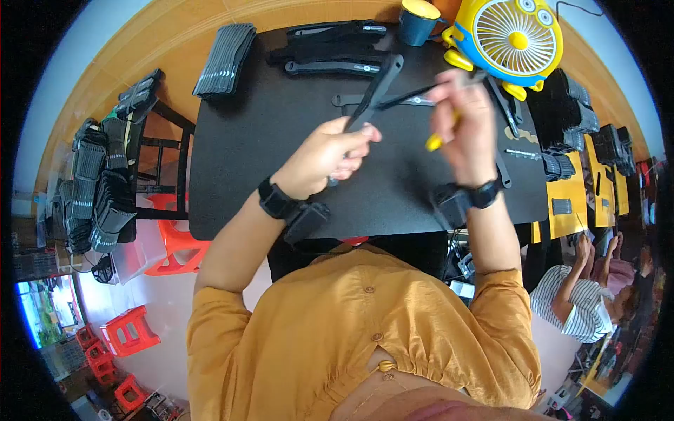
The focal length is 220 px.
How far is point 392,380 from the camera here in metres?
0.165

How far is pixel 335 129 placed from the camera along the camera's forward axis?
0.258m

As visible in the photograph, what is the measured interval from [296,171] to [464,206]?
224 millimetres

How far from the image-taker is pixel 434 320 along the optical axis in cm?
22.7

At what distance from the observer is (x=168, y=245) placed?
25.94 inches

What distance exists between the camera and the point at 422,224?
34.8 centimetres

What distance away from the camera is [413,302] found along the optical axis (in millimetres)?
246

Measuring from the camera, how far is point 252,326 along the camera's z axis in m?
0.219

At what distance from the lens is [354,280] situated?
0.299 m

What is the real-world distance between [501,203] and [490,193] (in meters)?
0.049

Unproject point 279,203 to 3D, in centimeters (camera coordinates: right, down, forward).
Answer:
(-7.4, -1.6, 25.0)

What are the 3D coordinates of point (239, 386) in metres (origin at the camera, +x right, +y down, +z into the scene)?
(-0.100, 0.168, 0.144)

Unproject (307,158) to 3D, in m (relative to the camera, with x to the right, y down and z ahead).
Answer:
(-0.039, -0.068, 0.244)

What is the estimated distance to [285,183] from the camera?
0.812ft
